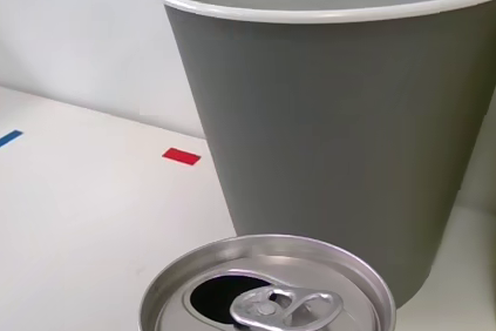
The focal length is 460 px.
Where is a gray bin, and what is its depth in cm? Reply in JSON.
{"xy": [353, 96], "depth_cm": 20.1}
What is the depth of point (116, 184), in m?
0.490
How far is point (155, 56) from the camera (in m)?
0.514
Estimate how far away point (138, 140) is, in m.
0.556
